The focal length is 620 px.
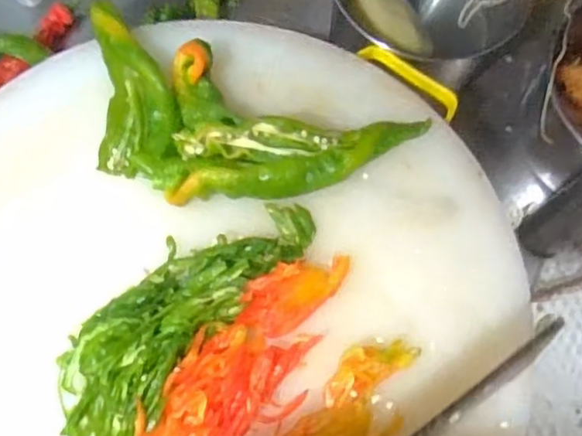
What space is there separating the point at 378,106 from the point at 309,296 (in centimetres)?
14.4

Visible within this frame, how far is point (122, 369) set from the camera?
36.0cm

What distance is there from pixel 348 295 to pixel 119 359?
0.146 meters

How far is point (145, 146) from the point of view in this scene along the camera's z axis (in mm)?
411

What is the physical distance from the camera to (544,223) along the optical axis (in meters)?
0.501

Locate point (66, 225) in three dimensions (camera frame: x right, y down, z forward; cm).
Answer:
(-15.8, 0.5, 43.3)

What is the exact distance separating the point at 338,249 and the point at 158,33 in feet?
0.669

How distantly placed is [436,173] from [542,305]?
0.571 ft

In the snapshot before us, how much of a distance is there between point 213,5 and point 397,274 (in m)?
0.317

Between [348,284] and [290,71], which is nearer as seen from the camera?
[348,284]

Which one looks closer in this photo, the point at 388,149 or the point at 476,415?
the point at 476,415

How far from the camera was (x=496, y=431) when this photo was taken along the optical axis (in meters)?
0.368

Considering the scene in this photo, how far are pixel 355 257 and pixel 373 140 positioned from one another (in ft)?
0.253

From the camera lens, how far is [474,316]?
0.387 metres

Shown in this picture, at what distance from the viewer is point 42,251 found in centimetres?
42.5

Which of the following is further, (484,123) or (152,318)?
(484,123)

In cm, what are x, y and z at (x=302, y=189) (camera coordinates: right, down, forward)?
(0.7, -1.8, 39.9)

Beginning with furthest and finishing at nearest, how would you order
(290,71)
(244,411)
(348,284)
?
1. (290,71)
2. (348,284)
3. (244,411)

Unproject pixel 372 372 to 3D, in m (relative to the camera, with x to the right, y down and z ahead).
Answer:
(0.048, 0.091, 0.367)

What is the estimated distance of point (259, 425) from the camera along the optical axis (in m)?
0.368

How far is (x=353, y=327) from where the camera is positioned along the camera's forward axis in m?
0.390

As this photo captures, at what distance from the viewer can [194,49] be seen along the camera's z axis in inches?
16.35

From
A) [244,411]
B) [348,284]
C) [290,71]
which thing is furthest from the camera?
[290,71]
